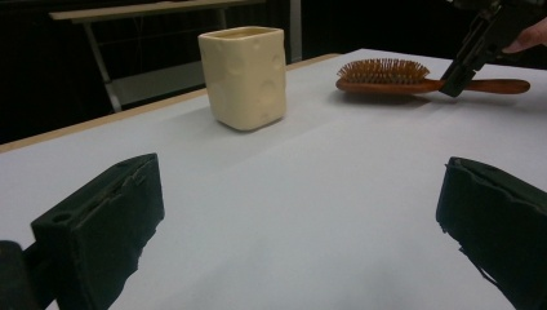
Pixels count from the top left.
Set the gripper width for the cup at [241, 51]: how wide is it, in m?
0.097 metres.
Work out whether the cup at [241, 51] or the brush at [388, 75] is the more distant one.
The brush.
